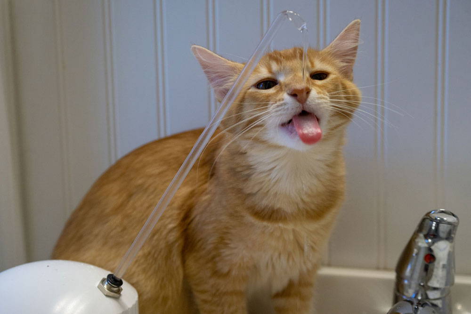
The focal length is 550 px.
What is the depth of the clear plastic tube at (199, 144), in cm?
40.2
